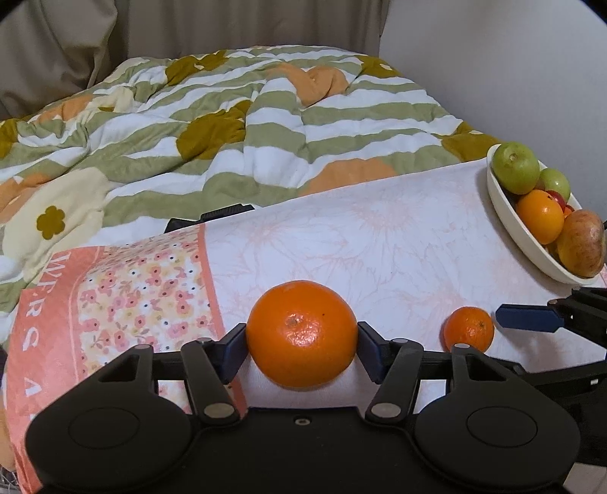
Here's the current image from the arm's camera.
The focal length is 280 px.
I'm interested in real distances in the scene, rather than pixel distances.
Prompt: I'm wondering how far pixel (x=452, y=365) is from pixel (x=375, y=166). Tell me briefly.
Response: roughly 43.8 centimetres

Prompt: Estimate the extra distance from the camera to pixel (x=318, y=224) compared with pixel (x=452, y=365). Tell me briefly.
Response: Something like 12.9 centimetres.

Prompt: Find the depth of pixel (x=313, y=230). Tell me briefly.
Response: 20.8 centimetres from the camera.

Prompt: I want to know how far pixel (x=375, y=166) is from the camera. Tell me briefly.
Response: Pixel (x=375, y=166) sits about 46.3 centimetres away.

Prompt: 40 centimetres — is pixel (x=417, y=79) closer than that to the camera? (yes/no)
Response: No.

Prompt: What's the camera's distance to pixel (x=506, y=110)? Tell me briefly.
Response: Roughly 61.5 centimetres from the viewpoint.

